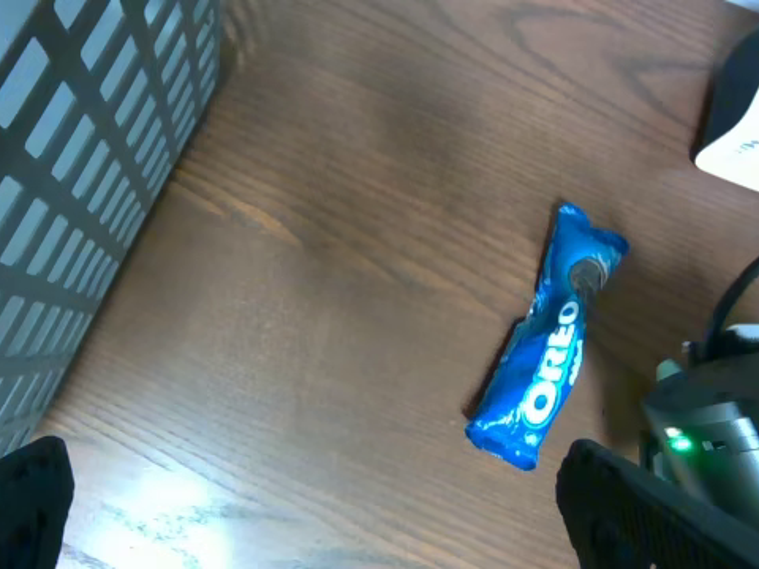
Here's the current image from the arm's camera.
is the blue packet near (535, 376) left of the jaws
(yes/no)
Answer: no
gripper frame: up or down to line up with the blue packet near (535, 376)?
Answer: down
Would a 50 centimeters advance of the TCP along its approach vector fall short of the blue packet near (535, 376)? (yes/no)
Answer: no
